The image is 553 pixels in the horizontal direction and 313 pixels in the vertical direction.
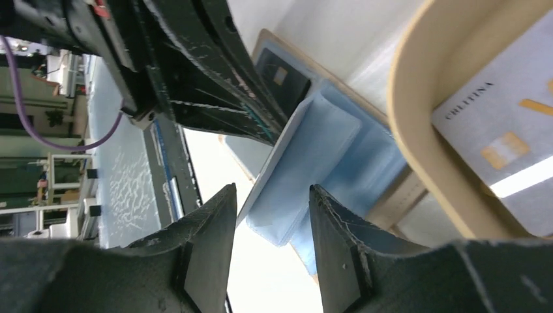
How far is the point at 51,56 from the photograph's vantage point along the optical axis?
1165mm

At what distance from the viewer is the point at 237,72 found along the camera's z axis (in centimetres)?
15.6

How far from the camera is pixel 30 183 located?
3610 mm

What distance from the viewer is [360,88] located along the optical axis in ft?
0.50

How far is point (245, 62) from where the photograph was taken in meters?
0.16

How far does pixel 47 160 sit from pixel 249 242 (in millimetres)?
4675

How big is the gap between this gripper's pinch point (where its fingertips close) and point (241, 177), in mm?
94

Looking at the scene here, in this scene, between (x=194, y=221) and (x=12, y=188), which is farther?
(x=12, y=188)

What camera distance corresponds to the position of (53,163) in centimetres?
384.8

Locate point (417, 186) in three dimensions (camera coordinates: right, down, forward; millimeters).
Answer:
(65, 13, 128)

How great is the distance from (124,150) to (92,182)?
0.31m

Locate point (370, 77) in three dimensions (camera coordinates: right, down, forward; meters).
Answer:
(0.050, -0.042, 0.149)

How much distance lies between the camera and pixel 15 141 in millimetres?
3713

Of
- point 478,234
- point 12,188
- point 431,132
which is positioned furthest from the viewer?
point 12,188

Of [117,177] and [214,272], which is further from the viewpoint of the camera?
[117,177]

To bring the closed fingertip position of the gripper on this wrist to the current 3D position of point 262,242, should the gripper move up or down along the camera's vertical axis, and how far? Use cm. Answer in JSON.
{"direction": "down", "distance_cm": 4.9}

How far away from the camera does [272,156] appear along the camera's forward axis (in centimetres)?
15.9

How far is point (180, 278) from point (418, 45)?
0.331ft

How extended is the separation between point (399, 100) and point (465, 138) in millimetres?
29

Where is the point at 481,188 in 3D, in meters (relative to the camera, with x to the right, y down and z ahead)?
(0.075, 0.011, 0.102)

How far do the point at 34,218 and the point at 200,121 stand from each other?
3917mm

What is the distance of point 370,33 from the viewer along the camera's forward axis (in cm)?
14.9

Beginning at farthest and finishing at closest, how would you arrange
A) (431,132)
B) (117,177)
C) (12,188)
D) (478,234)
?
(12,188)
(117,177)
(431,132)
(478,234)

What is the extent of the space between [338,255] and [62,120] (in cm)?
538.3

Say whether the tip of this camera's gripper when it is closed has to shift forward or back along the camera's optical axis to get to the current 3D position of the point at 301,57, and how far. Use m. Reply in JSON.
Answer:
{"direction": "forward", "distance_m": 0.034}

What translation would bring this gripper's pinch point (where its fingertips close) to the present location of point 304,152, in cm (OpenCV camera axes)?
(1.8, -2.0, 1.1)

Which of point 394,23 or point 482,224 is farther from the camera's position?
point 394,23
